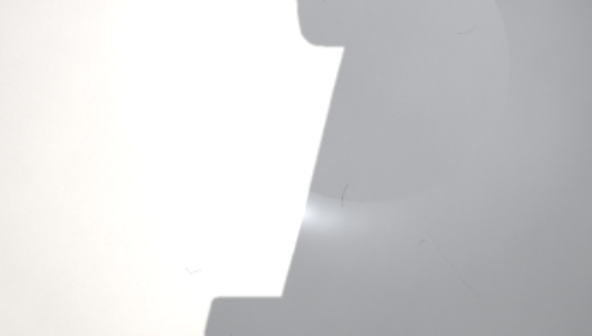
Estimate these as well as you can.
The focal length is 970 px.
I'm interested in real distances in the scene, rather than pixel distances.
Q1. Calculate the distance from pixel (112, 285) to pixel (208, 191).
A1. Around 3.2 cm, point to point.

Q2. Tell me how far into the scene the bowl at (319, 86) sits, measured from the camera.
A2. That's 23.3 cm.

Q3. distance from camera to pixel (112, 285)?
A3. Looks like 24.2 cm.

